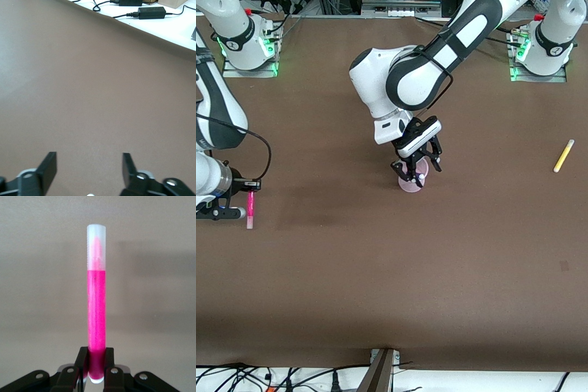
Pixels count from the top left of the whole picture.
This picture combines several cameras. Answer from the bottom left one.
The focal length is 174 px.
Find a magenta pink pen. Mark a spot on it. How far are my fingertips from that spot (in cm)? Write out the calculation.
Where the fingertips would meet: at (98, 358), depth ≈ 16.4 cm
Magenta pink pen: at (96, 308), depth ≈ 13.9 cm
Forward = object depth - fingertip depth = 13.9 - 16.4 = -2.5 cm
Right of the fingertips ≈ 0.0 cm
Down from the fingertips ≈ -4.9 cm
Distance = √(forward² + right² + down²) = √((-2.5)² + 0.0² + (-4.9)²) = 5.5 cm
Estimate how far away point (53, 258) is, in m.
0.240
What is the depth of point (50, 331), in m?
0.280
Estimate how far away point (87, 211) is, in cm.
21.8
